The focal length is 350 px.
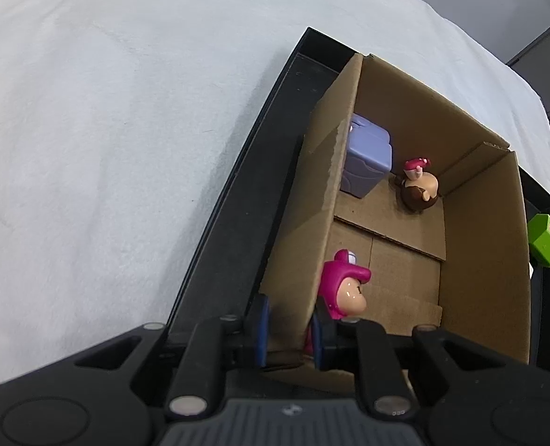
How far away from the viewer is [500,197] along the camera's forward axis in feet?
0.72

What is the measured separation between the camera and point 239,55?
11.52 inches

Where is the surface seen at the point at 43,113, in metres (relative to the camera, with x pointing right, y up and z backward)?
(-0.174, 0.082, -0.212)

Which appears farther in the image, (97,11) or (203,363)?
(97,11)

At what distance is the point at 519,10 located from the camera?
1011 millimetres

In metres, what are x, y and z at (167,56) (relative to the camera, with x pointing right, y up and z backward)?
(-0.093, 0.142, -0.267)

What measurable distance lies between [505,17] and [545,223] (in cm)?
136.0

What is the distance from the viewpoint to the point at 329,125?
18.5cm

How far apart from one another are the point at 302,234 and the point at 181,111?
0.15 m

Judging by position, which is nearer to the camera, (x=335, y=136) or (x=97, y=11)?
(x=335, y=136)

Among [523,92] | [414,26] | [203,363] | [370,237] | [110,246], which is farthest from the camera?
[523,92]

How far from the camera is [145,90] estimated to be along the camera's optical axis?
24.7 cm

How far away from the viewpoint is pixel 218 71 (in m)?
0.28

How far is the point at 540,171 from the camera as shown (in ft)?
1.37

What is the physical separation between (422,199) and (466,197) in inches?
1.82

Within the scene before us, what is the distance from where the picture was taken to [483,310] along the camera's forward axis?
19.7cm

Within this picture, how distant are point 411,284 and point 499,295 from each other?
72 millimetres

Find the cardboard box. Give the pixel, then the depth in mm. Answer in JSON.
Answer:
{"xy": [393, 208], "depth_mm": 267}
